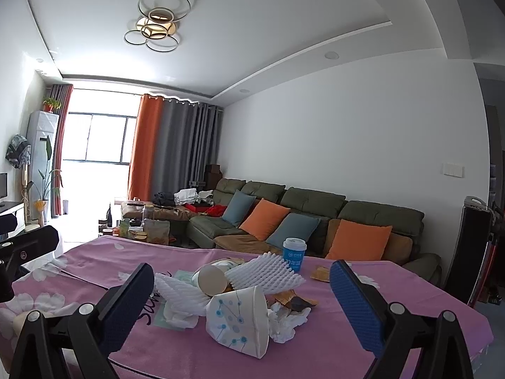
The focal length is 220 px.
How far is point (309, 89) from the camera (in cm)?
234.5
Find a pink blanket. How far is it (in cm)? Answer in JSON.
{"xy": [308, 376], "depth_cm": 18.3}
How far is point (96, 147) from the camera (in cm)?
346.2
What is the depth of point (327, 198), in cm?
187.2
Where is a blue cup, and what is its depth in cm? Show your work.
Pixel: (292, 247)
Opposite edges: (282, 251), (303, 257)
Apparent size = √((303 − 282)² + (257 − 251)²) = 22 px
Physical size ≈ 5.4 cm
Distance from the camera = focal length × physical size ÷ apparent size = 220 × 5.4 ÷ 22 = 54.0 cm
